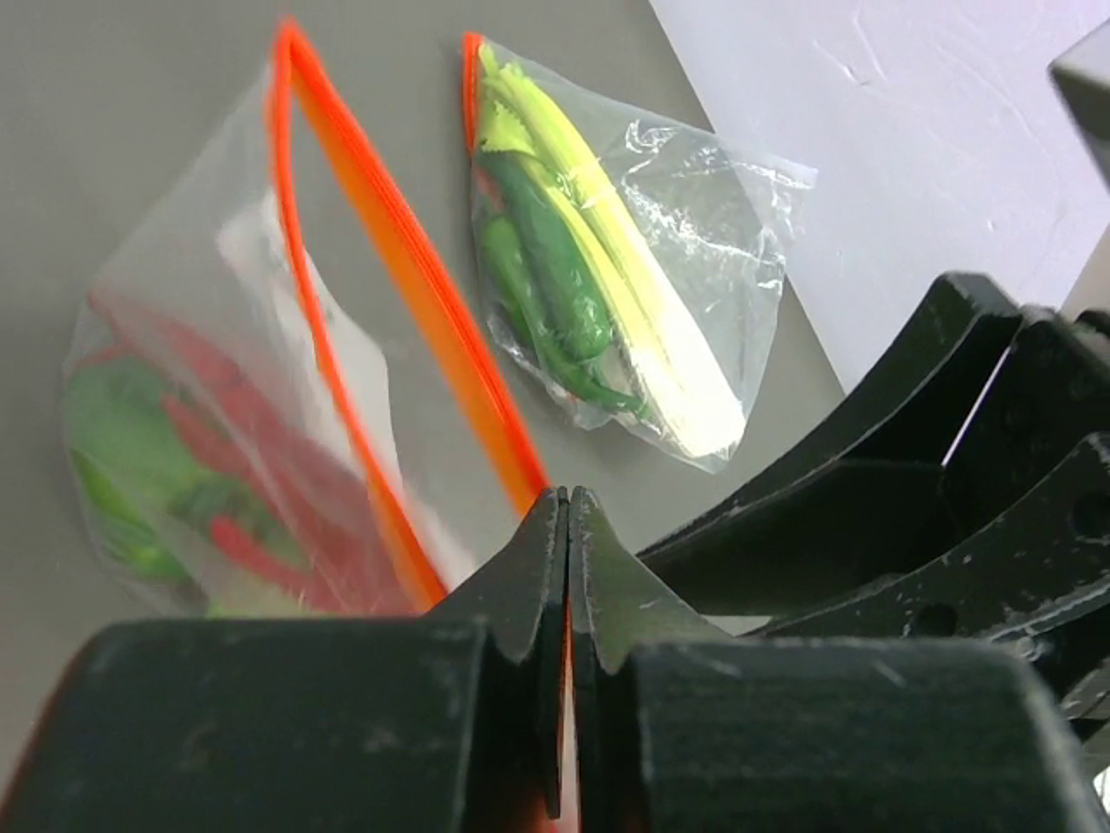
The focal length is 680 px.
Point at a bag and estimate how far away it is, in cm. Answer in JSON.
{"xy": [633, 235], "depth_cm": 44.2}
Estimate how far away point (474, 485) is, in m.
0.415
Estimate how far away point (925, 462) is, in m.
0.159
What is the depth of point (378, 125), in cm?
42.5
